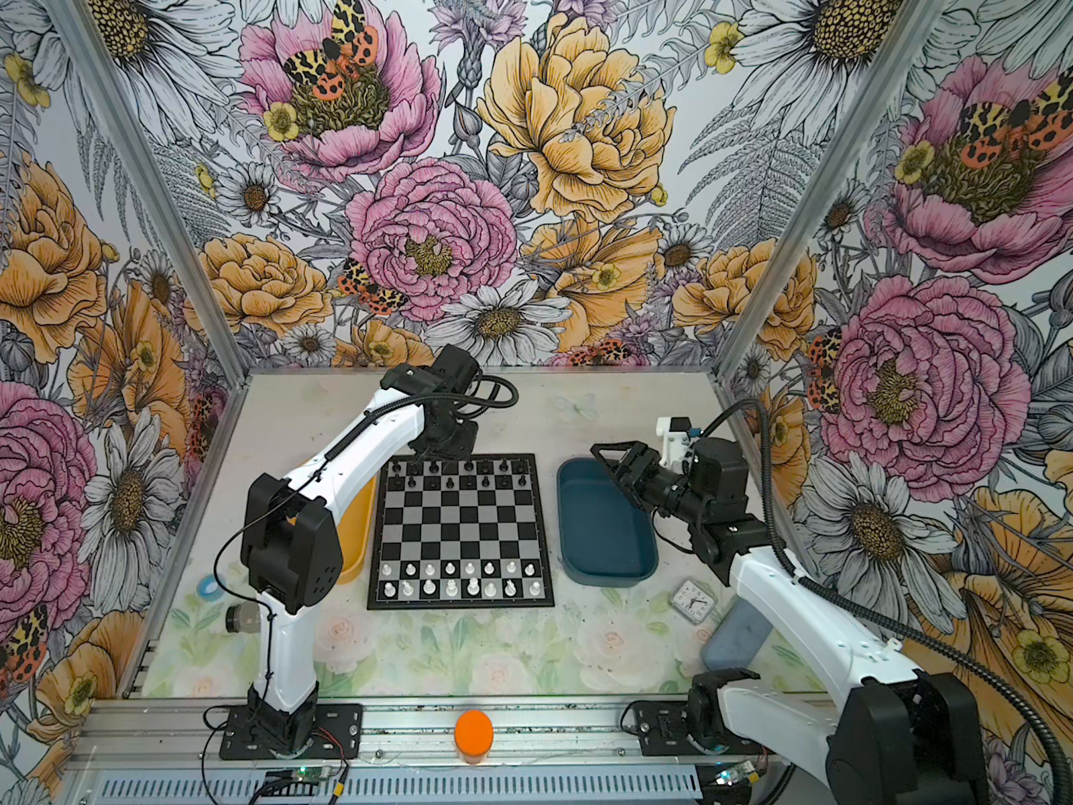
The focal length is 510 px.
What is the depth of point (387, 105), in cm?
83.6
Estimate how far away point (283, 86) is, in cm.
81.2
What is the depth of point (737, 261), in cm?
105.4
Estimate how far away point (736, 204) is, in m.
0.965
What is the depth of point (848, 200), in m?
0.883
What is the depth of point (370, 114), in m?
0.847
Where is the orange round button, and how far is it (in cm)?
(473, 732), 67.0 cm
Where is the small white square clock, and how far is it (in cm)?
(691, 600), 86.3 cm
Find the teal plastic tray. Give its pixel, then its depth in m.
(607, 539), 0.932 m
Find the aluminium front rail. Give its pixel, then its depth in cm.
(123, 733), 76.9 cm
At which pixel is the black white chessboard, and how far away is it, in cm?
(458, 530), 94.7 cm
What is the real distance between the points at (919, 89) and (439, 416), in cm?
85.1
